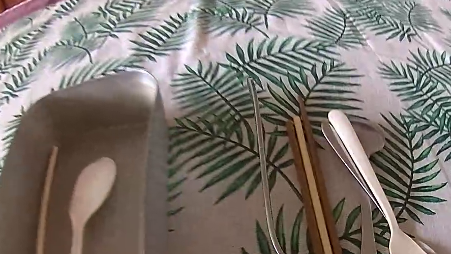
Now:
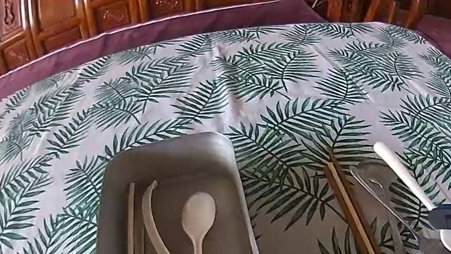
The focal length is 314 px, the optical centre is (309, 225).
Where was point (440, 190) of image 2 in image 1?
[440, 170]
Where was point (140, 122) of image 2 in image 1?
[92, 61]
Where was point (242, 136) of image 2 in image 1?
[196, 77]
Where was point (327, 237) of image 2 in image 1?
[271, 218]
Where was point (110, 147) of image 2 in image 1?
[55, 89]
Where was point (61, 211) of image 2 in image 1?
out of view
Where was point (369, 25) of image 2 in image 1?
out of view
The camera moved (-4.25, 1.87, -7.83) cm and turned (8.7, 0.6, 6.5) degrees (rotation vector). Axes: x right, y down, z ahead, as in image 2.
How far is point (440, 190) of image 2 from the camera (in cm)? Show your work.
Match in image 1: (440, 170)
Lens distortion: too large to triangulate
Depth by eye ≈ 33.4 cm
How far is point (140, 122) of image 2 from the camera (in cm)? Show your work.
Match in image 1: (92, 61)
Lens distortion: too large to triangulate
Depth by eye ≈ 35.2 cm
